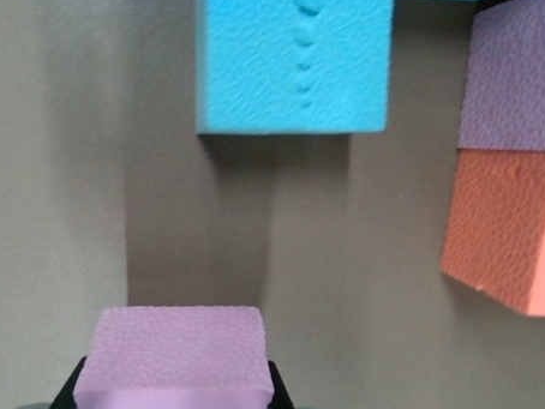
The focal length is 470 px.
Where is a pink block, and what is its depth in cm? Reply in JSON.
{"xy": [173, 394], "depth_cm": 12.3}
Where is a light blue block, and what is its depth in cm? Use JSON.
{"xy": [295, 6], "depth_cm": 14.2}
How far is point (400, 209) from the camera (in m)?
0.218
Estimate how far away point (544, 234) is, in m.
0.162
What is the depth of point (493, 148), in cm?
18.9
